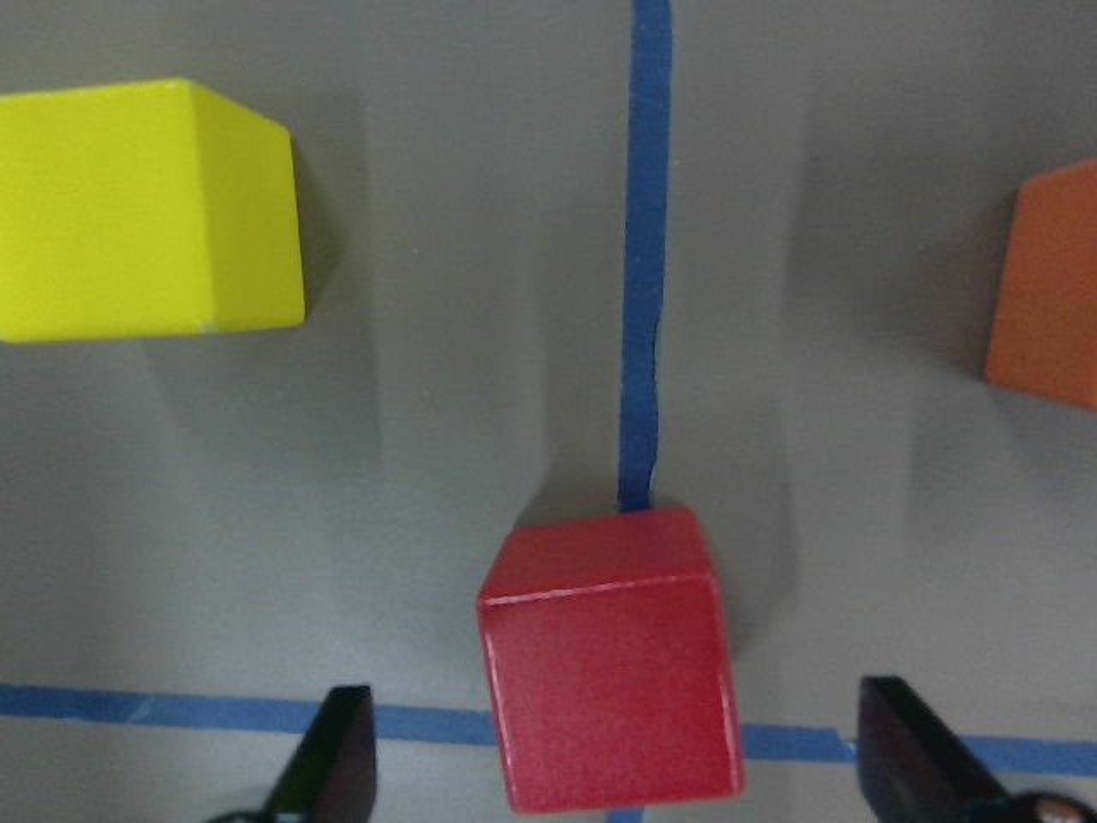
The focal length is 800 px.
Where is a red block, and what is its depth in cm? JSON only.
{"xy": [604, 638], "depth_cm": 16.0}
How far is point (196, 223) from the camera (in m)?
0.16
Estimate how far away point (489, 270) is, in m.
0.20
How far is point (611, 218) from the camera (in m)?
0.20
